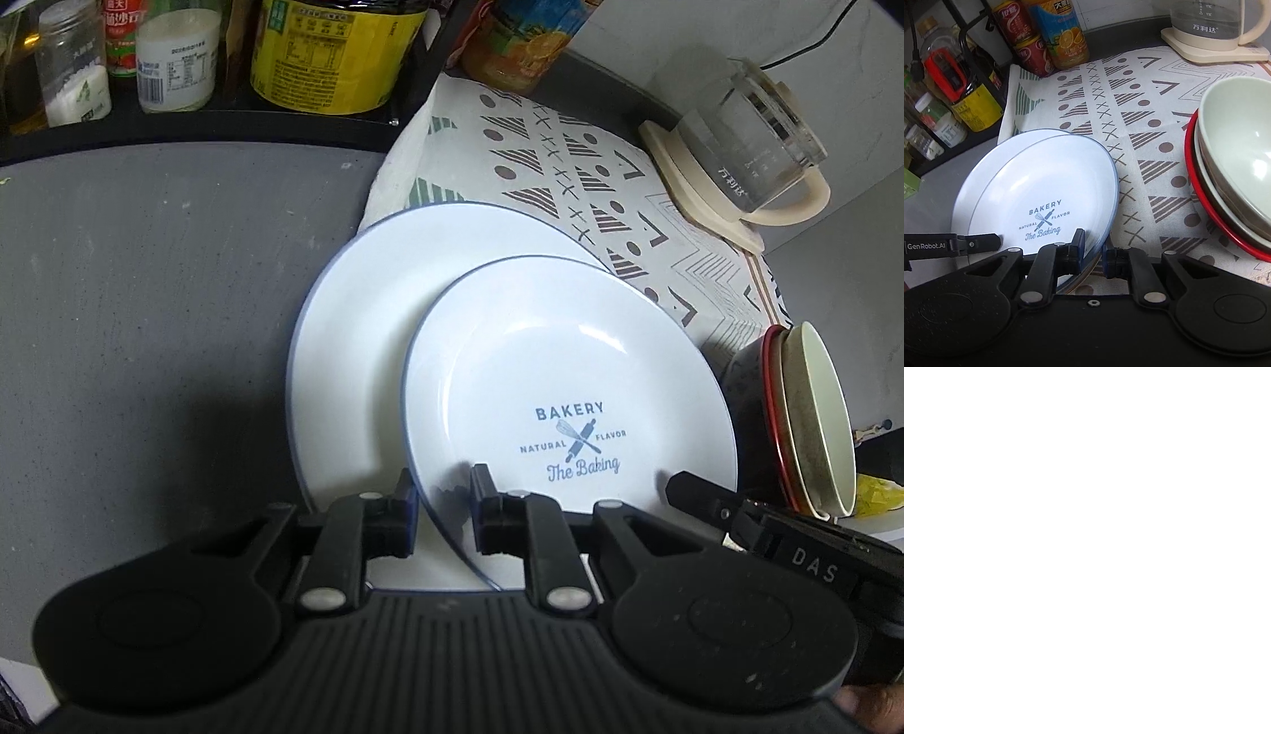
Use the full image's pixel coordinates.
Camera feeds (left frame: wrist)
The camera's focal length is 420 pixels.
Could you estimate how much farther the surface at (654, 326) is from the camera than the larger plain white plate at (361, 334)?
A: 7.6 cm
B: 4.4 cm

B

In this image, is the surface at (692, 563) over 10 cm away from the camera?
A: No
B: Yes

A

Is the camera closer to the surface at (410, 380) than to the surface at (382, 137)?
A: No
B: Yes

B

Guess how far the surface at (290, 292) is from the lens.
A: 19.8 cm
B: 68.6 cm
C: 36.9 cm

A

